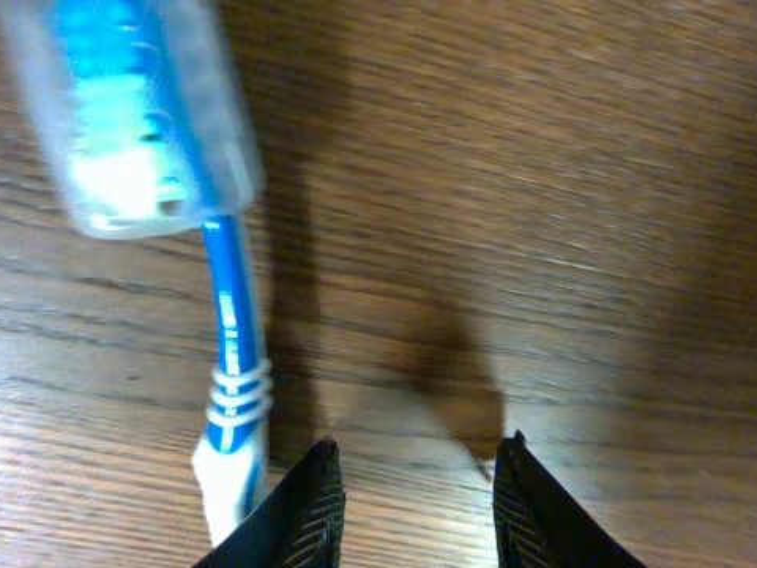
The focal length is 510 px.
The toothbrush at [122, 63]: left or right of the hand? left
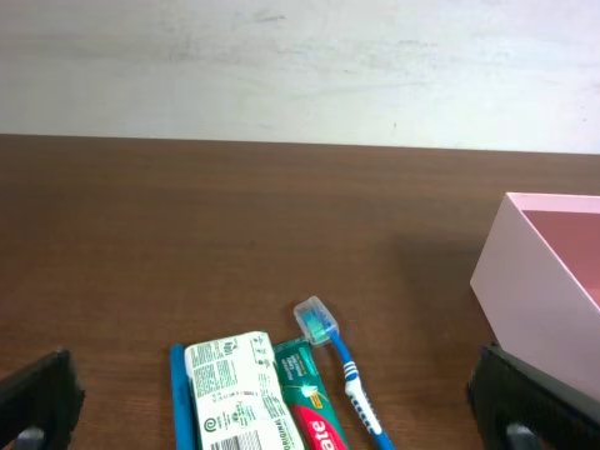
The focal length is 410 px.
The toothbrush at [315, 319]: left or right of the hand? right
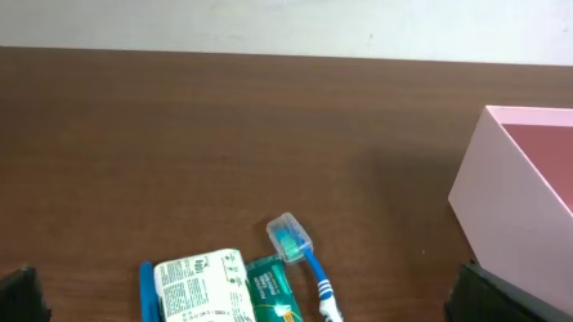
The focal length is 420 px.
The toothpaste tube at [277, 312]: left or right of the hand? right
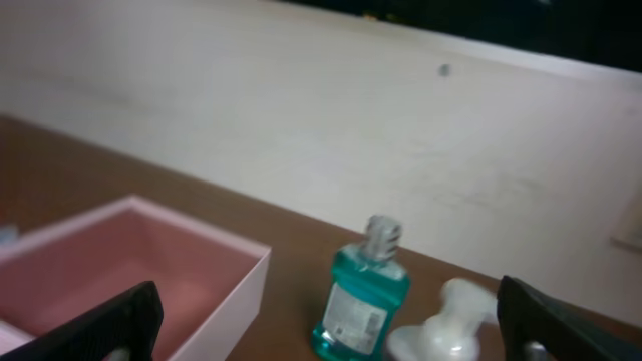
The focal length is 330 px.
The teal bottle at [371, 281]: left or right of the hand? right
